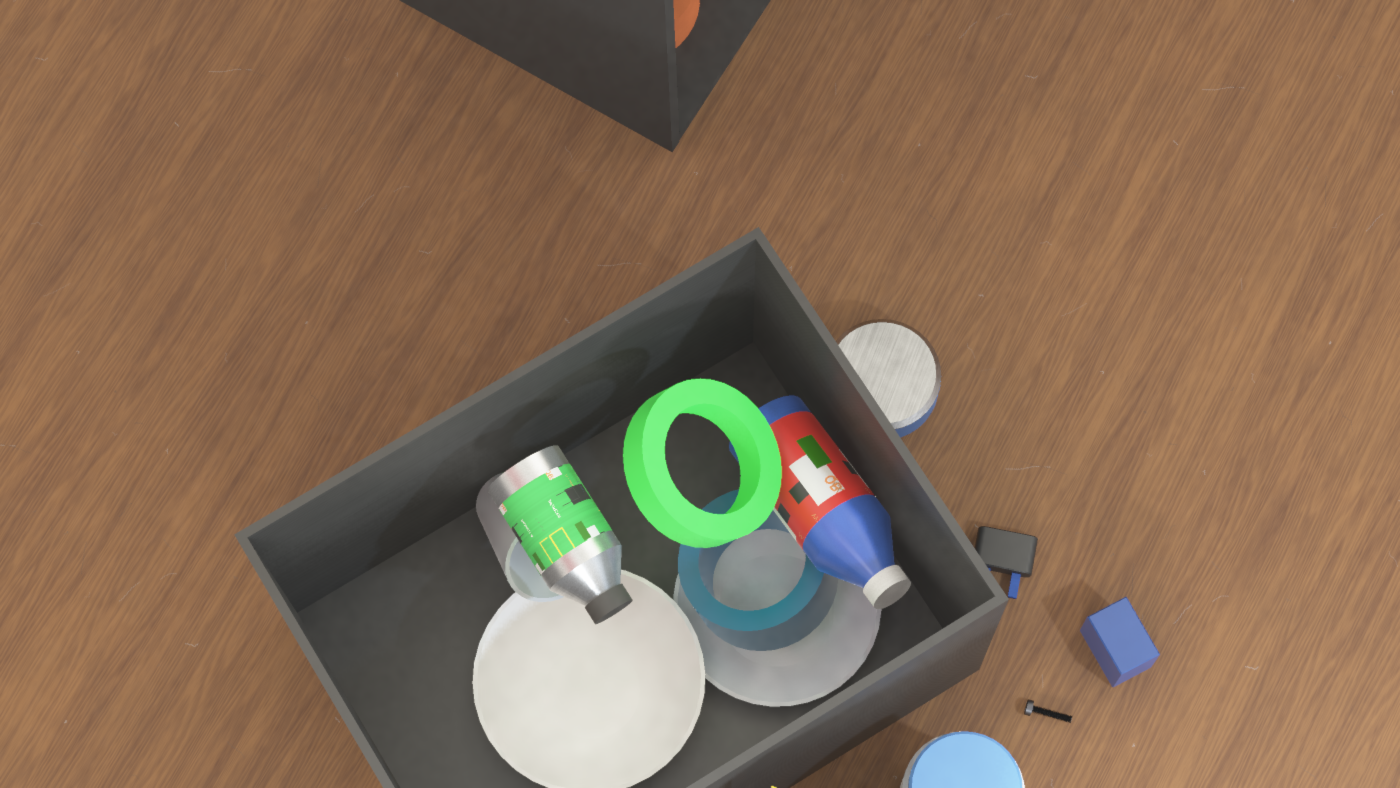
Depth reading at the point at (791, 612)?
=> Approx. 1.9 m
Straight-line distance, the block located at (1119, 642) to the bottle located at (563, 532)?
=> Approx. 0.4 m
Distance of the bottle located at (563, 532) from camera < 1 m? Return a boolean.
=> False
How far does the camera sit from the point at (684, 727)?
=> Approx. 1.9 m
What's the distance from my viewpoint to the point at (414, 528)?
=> Approx. 2.0 m
